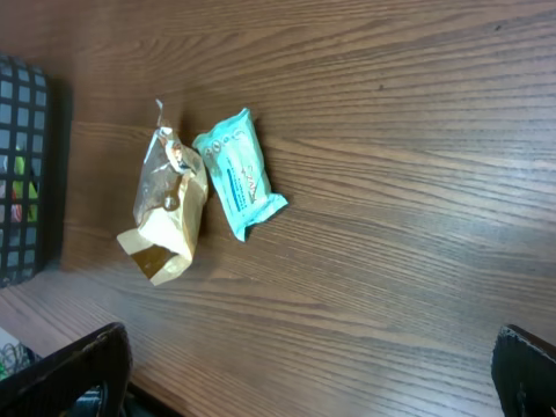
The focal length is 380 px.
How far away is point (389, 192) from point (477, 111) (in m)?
0.101

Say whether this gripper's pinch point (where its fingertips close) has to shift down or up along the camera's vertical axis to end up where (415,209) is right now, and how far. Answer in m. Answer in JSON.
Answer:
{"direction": "up", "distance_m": 0.034}

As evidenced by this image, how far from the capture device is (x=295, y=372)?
0.402 meters

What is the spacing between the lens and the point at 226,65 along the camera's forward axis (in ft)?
1.512

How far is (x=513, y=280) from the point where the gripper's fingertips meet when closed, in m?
0.261

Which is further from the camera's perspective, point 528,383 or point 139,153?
point 139,153

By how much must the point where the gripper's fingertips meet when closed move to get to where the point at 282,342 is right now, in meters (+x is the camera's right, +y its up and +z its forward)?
(-0.003, -0.112, 0.317)

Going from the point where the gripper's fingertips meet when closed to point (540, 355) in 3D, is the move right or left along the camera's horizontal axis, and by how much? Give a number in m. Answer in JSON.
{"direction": "right", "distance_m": 0.046}

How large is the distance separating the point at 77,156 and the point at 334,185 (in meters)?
0.482

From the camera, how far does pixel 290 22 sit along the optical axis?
408mm

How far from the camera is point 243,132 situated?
399mm

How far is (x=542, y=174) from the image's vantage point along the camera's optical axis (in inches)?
10.73

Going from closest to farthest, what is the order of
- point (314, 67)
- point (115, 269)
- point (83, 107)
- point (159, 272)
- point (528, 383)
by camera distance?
1. point (528, 383)
2. point (314, 67)
3. point (159, 272)
4. point (115, 269)
5. point (83, 107)

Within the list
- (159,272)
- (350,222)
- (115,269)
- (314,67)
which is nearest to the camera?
(350,222)

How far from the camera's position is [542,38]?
0.894ft

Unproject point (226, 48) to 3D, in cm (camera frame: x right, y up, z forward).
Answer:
(-6.2, 19.5, 46.1)

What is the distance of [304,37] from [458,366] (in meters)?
0.353

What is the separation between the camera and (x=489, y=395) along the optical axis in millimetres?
292

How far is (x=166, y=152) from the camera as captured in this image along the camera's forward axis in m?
0.392

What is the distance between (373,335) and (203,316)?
0.743ft

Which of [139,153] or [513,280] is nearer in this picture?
[513,280]

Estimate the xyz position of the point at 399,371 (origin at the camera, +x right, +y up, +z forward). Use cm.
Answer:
(11.1, -15.0, 33.6)

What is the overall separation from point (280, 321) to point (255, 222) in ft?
0.366

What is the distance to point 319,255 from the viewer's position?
0.385m

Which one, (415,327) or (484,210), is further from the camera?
(415,327)

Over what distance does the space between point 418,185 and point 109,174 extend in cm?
47.1

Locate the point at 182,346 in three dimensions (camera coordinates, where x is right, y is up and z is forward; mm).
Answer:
(-124, -181, 503)
